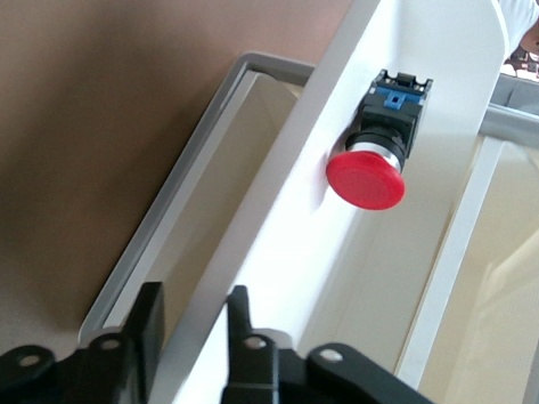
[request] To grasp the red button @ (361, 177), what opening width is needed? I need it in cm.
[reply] Probably around 3.9cm.
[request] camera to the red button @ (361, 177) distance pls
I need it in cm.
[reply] I'd estimate 21.4cm.
